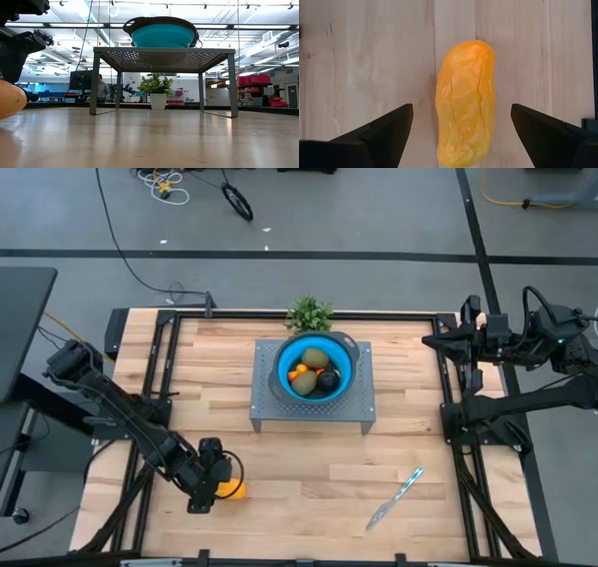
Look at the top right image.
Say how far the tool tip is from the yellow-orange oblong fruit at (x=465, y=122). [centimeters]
The fingertips are 1.9 cm from the yellow-orange oblong fruit at (x=465, y=122).
